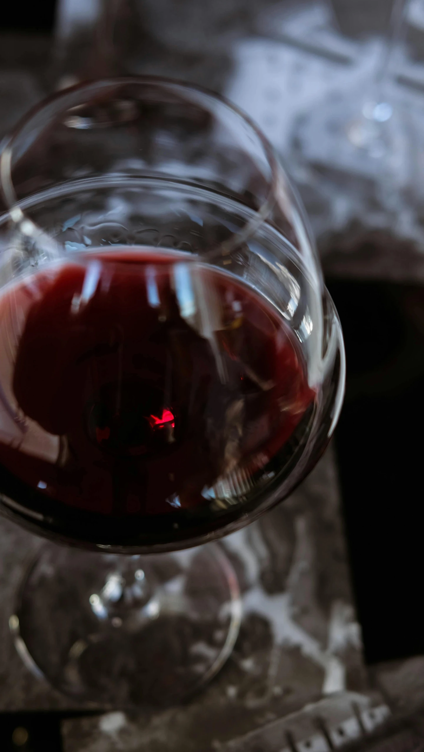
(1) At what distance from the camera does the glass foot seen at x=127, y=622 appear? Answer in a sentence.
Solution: It's roughly 40.3cm from the lens.
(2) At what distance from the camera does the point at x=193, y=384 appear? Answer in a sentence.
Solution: It's roughly 30.9cm from the lens.
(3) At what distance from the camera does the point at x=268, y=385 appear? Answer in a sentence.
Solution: It's roughly 31.5cm from the lens.
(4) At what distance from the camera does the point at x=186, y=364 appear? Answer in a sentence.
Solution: It's roughly 31.0cm from the lens.
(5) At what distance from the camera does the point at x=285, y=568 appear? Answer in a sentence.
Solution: It's roughly 40.4cm from the lens.
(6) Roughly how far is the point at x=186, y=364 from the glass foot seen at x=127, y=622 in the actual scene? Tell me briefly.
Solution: About 13.0cm.
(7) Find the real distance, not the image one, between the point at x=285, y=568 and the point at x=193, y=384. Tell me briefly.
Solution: 11.8cm
